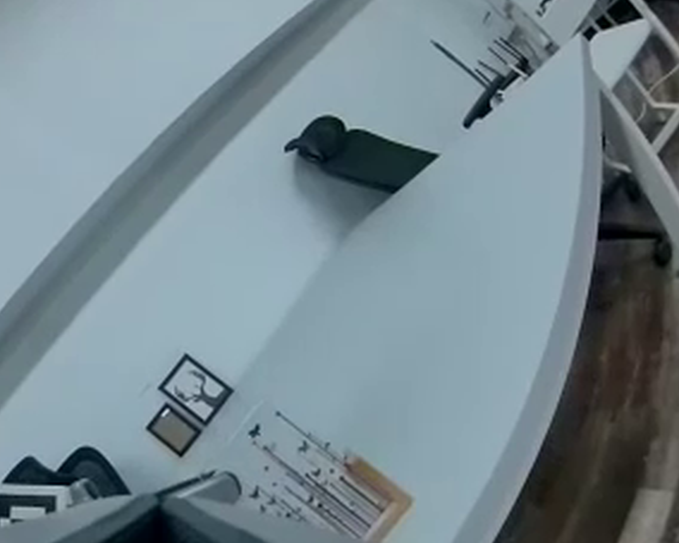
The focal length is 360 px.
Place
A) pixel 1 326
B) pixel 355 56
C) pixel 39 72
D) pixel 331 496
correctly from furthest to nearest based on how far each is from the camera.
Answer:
pixel 355 56
pixel 39 72
pixel 1 326
pixel 331 496

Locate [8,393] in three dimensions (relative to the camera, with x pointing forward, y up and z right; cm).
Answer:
(72.8, -35.7, -96.3)

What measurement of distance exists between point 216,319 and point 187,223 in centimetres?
34.0

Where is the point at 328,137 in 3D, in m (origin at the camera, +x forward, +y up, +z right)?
(1.305, 0.468, -0.020)

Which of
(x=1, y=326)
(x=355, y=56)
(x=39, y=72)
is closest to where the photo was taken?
(x=1, y=326)

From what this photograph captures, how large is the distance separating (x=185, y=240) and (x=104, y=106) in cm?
54.3

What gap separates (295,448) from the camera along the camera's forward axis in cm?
24.6

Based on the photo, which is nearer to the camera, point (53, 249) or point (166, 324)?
point (53, 249)

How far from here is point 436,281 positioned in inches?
20.89

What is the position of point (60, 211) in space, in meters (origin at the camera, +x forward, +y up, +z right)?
(0.844, 0.209, -0.783)

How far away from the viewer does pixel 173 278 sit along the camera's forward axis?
1061 mm

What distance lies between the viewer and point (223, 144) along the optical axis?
4.174 ft

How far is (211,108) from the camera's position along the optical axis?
1.278 meters

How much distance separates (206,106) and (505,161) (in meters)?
1.060

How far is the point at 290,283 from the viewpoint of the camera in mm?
1219

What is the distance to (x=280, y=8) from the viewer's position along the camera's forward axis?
56.32 inches

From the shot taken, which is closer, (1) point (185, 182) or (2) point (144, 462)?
(2) point (144, 462)

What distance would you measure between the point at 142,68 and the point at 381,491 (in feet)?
4.624

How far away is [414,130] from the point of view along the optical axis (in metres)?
1.655

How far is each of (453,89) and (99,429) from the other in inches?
83.92

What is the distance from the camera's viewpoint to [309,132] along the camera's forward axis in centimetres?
127.8

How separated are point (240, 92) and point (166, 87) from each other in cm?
32.7

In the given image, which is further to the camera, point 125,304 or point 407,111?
point 407,111
